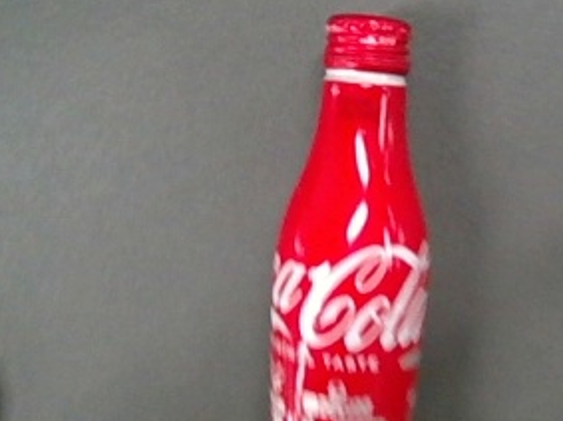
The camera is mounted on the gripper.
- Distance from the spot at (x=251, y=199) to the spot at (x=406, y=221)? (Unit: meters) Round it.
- about 0.07 m
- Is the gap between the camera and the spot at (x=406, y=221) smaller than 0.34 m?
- yes
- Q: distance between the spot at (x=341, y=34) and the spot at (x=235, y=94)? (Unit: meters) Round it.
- about 0.06 m
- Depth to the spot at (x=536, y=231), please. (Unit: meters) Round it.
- about 0.27 m
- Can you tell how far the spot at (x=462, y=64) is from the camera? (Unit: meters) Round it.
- about 0.27 m
